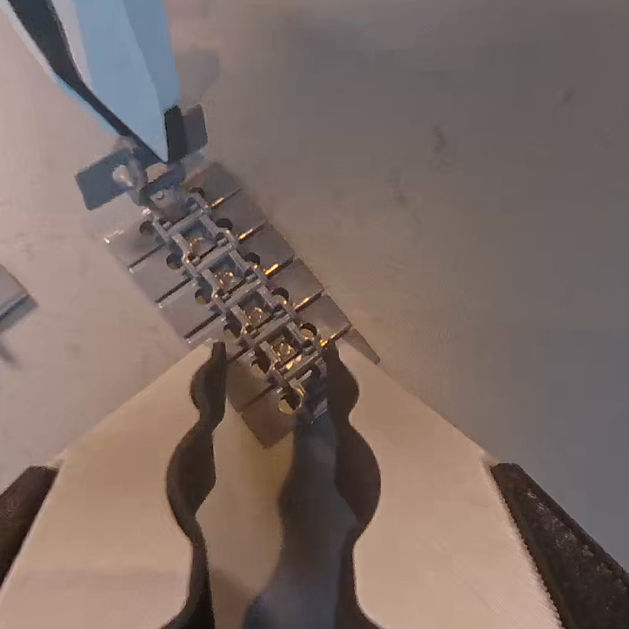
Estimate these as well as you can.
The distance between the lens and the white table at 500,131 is 19.0 centimetres.
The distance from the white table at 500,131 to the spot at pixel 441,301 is 5.6 centimetres.
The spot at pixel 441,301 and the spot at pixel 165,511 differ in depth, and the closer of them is the spot at pixel 165,511.
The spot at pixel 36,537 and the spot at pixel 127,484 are 1.5 centimetres apart.
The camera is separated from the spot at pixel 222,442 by 15.0 centimetres.
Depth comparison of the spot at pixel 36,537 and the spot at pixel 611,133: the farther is the spot at pixel 611,133.
